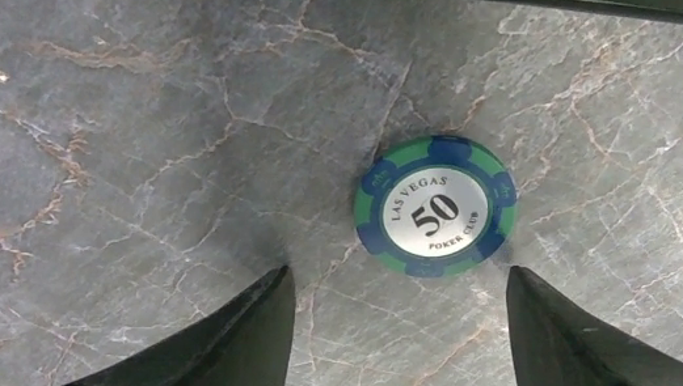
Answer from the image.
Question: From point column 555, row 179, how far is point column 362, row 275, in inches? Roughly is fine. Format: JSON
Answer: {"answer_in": 2}

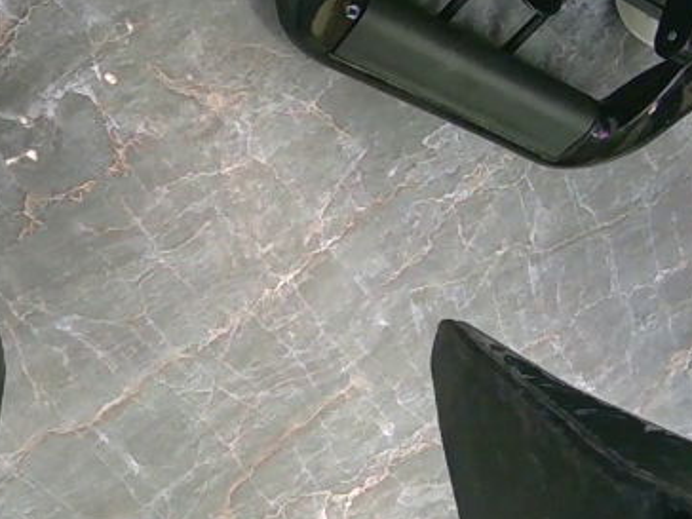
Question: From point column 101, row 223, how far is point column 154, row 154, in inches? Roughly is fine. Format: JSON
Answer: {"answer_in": 1}

